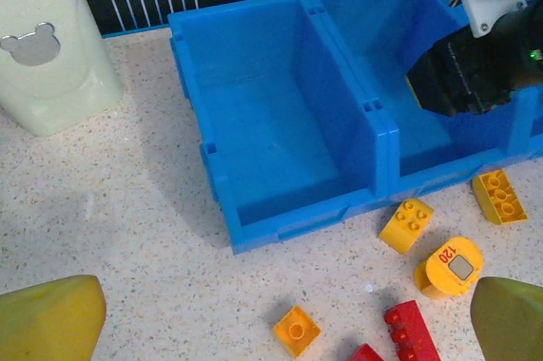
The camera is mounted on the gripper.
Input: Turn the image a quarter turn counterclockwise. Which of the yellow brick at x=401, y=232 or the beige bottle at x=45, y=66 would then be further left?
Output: The beige bottle
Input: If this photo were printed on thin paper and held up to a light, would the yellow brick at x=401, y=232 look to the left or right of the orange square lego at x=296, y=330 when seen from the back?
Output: Left
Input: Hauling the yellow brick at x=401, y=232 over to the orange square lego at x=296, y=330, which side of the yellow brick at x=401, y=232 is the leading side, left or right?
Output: Left
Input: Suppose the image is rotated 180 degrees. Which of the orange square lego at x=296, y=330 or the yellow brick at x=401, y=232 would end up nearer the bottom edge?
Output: The yellow brick
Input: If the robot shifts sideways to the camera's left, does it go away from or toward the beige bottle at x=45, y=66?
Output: Toward
